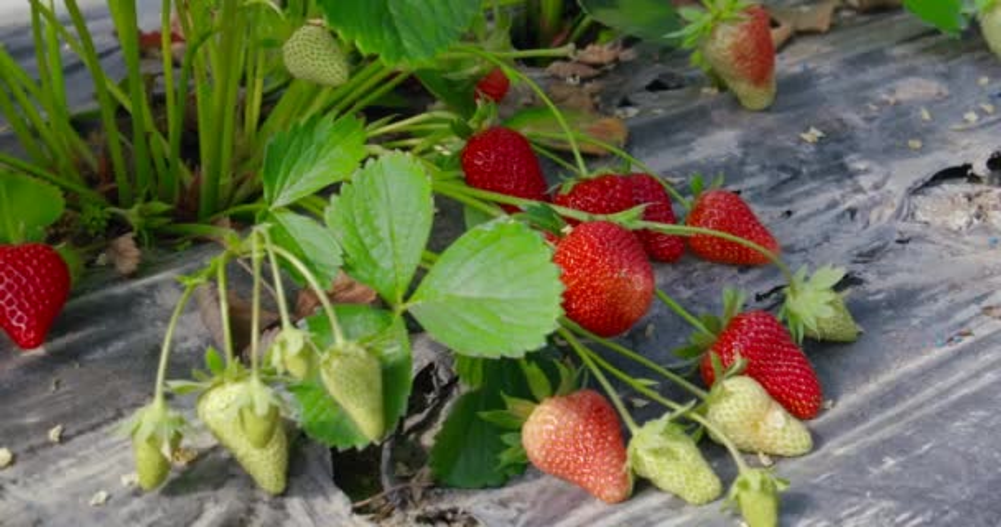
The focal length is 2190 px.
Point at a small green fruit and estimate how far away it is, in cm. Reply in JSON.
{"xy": [239, 440], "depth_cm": 69.4}
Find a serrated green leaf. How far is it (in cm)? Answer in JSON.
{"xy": [491, 292], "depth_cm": 71.9}
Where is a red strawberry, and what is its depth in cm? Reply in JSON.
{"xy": [605, 277], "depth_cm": 74.9}
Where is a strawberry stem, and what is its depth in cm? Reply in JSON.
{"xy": [674, 407], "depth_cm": 73.5}
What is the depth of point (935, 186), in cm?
92.5
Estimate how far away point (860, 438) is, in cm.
75.8
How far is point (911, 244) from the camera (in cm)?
88.2
